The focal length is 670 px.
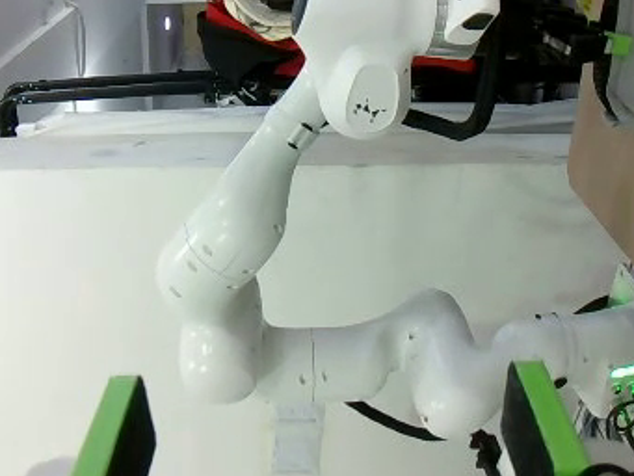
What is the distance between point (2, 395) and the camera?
90.82 inches

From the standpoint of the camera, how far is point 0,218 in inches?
75.10

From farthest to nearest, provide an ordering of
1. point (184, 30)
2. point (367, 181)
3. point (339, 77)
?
point (184, 30) → point (367, 181) → point (339, 77)

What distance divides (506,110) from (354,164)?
69.8 cm

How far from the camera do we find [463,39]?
603 mm

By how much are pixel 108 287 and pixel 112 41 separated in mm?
3255

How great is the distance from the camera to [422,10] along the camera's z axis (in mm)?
596

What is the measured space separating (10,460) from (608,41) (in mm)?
2714

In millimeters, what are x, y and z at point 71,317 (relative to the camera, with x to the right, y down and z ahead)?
(-795, 264, 2094)

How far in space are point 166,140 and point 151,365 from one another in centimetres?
75.4

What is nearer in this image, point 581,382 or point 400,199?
point 581,382

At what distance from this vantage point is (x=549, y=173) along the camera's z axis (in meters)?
1.912

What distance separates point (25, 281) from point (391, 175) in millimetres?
1194

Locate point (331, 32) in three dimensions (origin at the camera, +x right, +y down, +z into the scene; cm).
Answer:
(1.4, -18.8, 60.2)

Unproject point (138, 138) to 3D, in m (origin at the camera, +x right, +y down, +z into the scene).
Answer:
(-0.557, -0.305, 2.041)

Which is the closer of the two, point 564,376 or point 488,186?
point 564,376

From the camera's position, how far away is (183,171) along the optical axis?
1.844 metres

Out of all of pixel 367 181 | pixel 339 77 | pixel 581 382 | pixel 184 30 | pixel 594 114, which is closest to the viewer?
pixel 339 77

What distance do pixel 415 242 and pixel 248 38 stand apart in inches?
30.51

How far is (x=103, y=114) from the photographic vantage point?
2343mm

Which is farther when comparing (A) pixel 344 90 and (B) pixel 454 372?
(B) pixel 454 372

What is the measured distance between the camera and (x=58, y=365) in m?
2.211

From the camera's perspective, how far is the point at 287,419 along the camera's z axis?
92.07 inches
